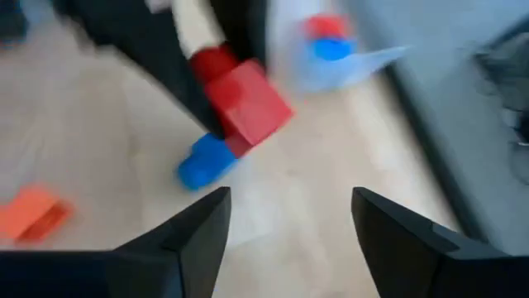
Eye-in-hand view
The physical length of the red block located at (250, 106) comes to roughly fifty-seven millimetres.
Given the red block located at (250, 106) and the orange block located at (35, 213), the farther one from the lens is the orange block.
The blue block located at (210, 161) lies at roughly two hundred eleven millimetres from the camera.
